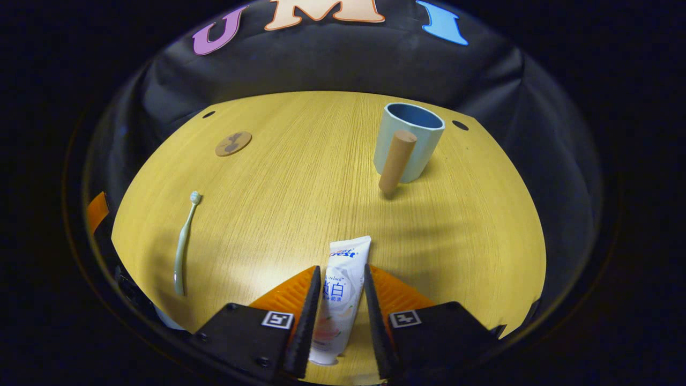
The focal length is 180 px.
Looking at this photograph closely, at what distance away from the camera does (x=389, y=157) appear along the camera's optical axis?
0.524 ft

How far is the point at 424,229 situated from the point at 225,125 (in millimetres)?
493

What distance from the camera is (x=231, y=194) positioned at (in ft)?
0.679

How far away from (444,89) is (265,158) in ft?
2.153

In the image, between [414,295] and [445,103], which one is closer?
[414,295]

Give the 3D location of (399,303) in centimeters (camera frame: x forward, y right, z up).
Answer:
(8.2, 3.4, -7.3)

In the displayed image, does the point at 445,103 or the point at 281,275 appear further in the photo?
the point at 445,103

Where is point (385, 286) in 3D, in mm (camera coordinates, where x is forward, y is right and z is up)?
(106, 31, -72)

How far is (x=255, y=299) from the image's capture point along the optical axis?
0.429 ft

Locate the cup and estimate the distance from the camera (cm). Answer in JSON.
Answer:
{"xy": [410, 140], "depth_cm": 13.7}

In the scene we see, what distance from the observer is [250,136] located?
286 millimetres

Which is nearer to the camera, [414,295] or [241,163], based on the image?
[414,295]

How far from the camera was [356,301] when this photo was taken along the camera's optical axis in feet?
0.395

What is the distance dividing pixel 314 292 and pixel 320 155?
0.216 metres

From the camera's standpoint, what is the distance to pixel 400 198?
21.3cm

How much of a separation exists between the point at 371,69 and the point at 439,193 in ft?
1.674

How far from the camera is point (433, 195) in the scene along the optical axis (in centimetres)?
21.7

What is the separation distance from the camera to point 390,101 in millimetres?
435
